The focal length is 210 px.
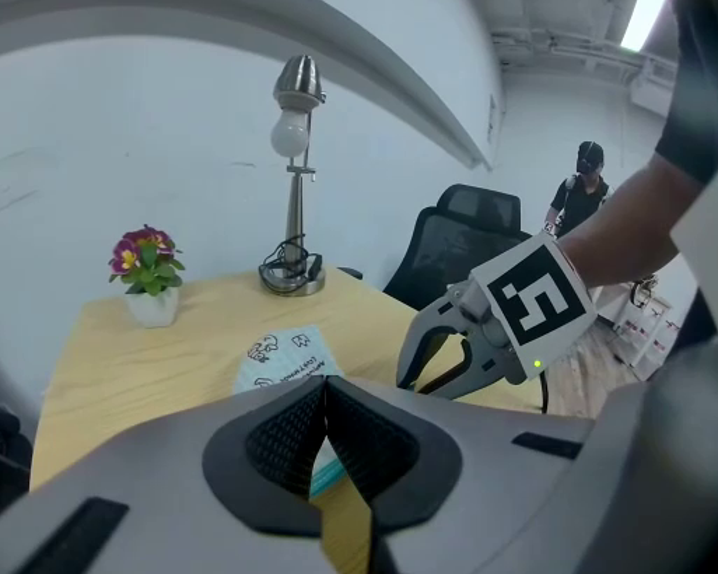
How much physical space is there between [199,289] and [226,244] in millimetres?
243

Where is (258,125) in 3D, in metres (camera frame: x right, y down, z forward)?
(-0.281, -0.476, 0.469)

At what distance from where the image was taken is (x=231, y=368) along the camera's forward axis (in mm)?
227

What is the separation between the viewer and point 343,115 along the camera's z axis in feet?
2.23

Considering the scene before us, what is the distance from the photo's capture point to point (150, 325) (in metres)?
0.23

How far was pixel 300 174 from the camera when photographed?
367 mm

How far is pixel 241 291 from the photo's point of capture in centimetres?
38.8

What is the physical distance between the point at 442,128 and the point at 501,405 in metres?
1.82

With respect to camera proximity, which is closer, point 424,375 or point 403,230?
point 424,375

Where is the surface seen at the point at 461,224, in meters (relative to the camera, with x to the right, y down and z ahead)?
(0.452, -0.264, 0.875)

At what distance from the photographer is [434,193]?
1.61 metres

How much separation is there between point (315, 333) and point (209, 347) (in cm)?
15.9

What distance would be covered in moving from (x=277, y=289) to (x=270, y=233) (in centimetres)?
35.4

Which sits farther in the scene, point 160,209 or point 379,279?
point 379,279

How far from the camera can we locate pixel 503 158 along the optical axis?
98.21 inches

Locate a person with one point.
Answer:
(585, 182)

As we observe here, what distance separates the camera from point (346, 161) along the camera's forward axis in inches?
31.20

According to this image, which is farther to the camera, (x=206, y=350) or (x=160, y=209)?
(x=160, y=209)
